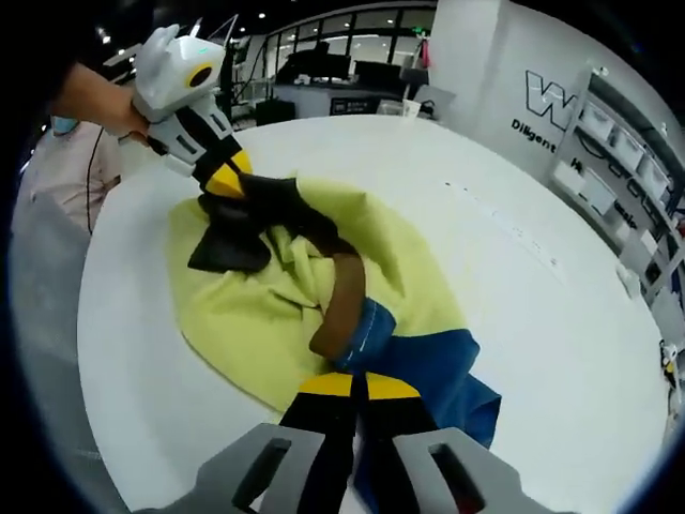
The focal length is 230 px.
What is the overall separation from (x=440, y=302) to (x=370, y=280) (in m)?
0.05

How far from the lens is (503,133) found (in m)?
1.67

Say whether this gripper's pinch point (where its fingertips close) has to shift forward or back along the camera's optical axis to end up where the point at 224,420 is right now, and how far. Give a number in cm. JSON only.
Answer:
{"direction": "back", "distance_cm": 2.5}

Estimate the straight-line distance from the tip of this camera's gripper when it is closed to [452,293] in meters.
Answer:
0.07

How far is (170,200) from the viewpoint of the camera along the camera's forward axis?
239 millimetres

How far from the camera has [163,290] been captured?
152 mm

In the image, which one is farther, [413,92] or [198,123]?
[413,92]

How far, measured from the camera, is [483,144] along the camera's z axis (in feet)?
6.22

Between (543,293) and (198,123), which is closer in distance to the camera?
(198,123)

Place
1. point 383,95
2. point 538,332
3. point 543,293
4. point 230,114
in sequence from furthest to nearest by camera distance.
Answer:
point 383,95, point 230,114, point 543,293, point 538,332

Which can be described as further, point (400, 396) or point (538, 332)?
point (538, 332)

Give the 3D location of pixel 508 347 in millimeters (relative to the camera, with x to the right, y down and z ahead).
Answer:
(140, 73, 163)

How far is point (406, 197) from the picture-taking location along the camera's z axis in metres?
0.30

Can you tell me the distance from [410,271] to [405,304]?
0.069 ft

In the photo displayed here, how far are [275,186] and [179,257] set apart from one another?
0.414 ft

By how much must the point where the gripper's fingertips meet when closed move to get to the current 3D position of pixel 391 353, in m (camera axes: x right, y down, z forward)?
(0.009, -0.007, -0.008)

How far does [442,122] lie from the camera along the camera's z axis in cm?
181.7

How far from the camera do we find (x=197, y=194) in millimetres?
252

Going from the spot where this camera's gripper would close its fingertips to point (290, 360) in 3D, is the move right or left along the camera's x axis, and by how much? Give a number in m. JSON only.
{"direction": "left", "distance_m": 0.053}

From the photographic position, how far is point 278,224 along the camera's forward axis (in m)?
0.20

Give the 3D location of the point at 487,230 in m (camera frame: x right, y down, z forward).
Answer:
(0.187, -0.052, 0.279)

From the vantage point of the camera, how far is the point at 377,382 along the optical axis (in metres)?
0.09

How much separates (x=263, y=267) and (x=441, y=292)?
0.14 metres

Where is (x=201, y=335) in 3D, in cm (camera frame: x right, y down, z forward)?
(-11.3, 5.0, 13.4)

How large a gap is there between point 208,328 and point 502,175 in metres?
0.70

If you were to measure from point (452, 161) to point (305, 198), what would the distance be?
446 mm

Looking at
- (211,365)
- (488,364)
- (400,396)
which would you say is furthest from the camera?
(488,364)
